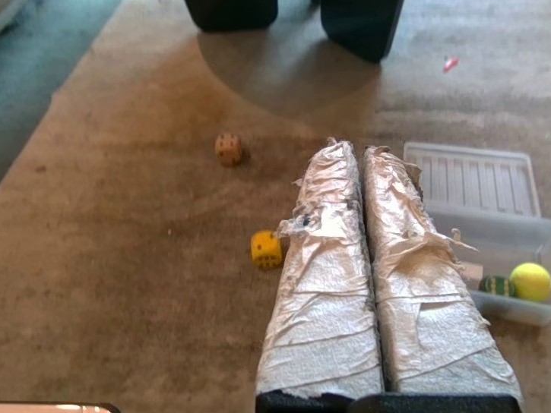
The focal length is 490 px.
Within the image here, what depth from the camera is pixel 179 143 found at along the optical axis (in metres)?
1.11

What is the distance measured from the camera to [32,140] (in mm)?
1157

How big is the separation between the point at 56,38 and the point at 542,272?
1.38 m

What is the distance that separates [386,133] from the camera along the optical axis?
3.577ft

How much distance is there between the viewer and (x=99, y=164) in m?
1.09

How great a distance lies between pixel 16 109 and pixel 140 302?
66.9 cm

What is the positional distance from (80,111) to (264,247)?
63.9cm

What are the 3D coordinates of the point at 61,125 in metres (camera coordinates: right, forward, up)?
(-0.495, 1.183, 0.189)

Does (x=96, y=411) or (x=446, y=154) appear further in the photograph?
(x=446, y=154)

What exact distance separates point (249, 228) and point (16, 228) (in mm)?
453

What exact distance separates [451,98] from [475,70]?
0.14 metres

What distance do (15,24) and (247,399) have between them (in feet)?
4.35

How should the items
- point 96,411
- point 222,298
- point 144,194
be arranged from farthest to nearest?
point 144,194
point 222,298
point 96,411

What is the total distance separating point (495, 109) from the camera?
112.0 cm

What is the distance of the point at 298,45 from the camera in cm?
133.6

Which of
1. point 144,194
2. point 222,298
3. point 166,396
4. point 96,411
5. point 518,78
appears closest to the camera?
point 96,411

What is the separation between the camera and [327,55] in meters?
1.30

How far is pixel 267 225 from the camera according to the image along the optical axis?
948 millimetres

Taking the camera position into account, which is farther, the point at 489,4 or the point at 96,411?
the point at 489,4

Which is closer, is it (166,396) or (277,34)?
(166,396)

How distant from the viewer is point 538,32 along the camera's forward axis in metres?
1.32

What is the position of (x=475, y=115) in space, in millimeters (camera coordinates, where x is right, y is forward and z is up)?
(469, 1111, 212)

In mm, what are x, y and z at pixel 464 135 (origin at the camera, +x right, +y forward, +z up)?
(426, 1071, 159)
